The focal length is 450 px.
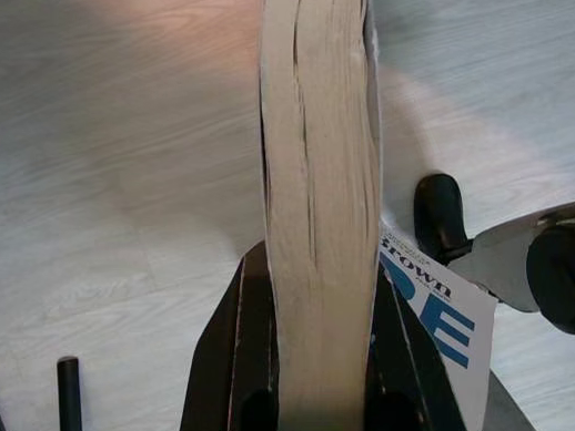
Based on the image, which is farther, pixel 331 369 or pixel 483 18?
pixel 483 18

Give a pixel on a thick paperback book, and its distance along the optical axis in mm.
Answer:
(319, 164), 67 mm

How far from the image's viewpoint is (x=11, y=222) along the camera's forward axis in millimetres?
629

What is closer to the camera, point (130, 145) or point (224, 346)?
point (224, 346)

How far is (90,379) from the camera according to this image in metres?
0.645

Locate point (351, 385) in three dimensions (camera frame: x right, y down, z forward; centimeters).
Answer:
(0.9, 2.5, 6.6)

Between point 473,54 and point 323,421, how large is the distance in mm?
670

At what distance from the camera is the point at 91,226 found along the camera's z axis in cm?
63.2

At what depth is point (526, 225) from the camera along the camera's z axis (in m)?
0.396

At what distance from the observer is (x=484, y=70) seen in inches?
25.03

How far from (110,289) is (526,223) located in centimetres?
52.9

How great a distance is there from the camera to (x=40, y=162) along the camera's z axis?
62.3 centimetres

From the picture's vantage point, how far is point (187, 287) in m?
0.642

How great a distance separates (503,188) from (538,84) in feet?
0.510

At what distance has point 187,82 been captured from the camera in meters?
0.613

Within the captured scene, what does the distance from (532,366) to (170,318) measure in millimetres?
538

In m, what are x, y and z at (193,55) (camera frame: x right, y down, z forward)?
(-0.129, -0.219, 0.611)

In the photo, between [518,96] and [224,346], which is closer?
[224,346]
